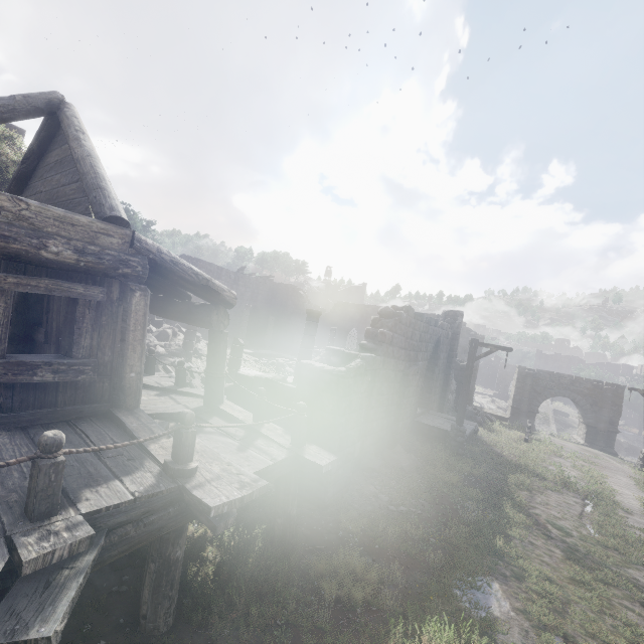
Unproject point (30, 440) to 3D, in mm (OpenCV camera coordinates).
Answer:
(-3735, 1516, 4129)

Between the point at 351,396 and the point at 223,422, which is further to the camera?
the point at 351,396

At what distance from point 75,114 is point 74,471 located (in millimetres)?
7923

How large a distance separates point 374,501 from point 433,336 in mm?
9025

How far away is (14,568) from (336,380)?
5.67 metres

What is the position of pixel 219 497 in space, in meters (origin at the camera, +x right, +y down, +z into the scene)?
(-1.21, 2.09, 3.83)

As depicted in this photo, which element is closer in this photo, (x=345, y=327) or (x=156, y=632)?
(x=156, y=632)

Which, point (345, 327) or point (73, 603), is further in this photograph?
point (345, 327)

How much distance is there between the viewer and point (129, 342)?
17.7 feet

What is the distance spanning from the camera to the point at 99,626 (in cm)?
399

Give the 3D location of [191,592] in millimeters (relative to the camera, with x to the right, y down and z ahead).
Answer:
(-1899, 3936, 4691)

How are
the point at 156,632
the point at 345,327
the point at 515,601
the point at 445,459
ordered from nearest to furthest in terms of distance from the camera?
the point at 156,632 → the point at 515,601 → the point at 445,459 → the point at 345,327

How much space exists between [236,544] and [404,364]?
8.38 metres

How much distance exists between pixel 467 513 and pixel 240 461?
6372 millimetres

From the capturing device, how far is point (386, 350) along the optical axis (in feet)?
33.7

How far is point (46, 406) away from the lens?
4688 millimetres

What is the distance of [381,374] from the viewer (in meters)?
10.2

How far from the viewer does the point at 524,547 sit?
23.2 feet

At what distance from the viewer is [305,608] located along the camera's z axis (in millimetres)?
4777

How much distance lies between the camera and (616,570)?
6.75m

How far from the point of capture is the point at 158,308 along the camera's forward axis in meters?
8.12

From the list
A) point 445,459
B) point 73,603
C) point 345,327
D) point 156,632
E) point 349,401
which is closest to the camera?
point 73,603

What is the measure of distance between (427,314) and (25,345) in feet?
111
